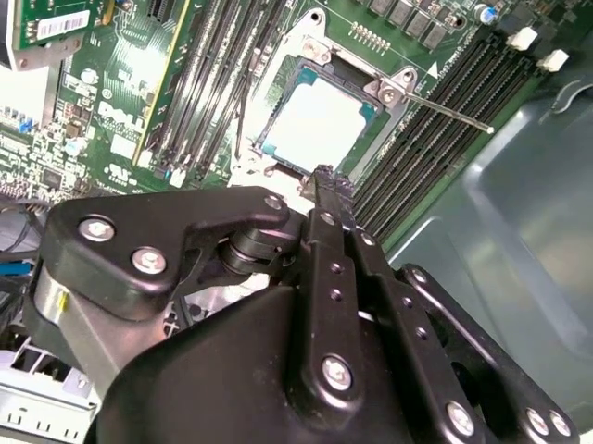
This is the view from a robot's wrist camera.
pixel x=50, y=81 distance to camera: 19.3 cm
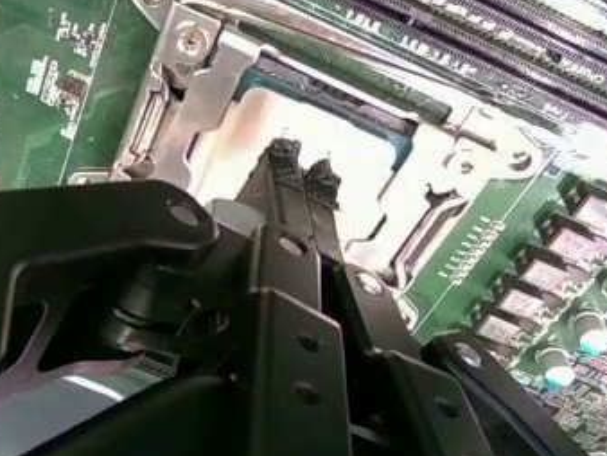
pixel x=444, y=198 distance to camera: 17.7 cm
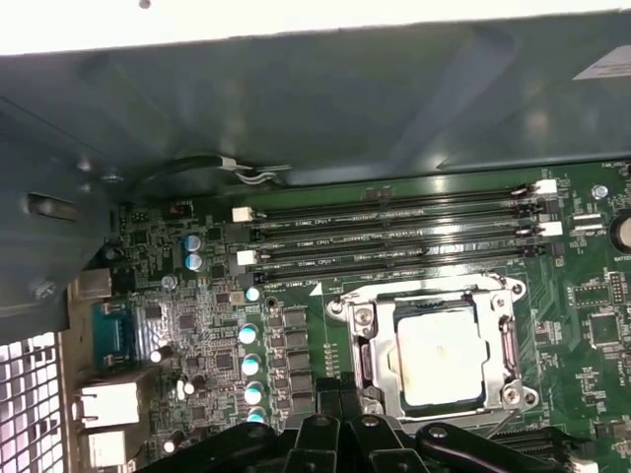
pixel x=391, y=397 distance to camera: 18.9 cm
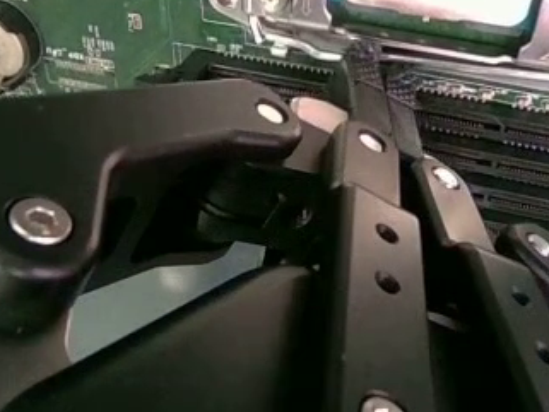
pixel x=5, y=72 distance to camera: 18.5 cm
